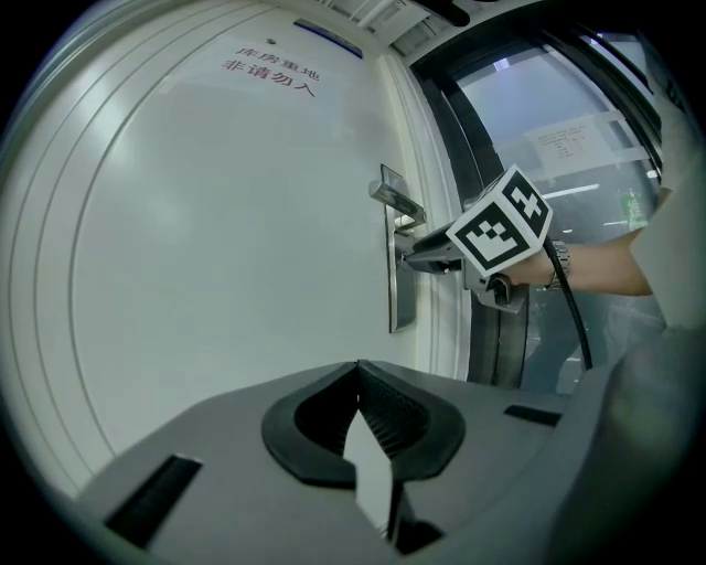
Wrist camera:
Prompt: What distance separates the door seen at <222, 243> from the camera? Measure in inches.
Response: Roughly 5.6 in from the viewpoint.

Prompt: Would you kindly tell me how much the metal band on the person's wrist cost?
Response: Sorry, I can't tell from the photo.

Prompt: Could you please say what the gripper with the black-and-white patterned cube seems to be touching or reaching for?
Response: It seems to be at the lock area just below the door handle.

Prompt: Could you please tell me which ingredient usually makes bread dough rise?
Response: Yeast, usually.

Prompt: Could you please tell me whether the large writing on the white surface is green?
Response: No, the large writing is red.

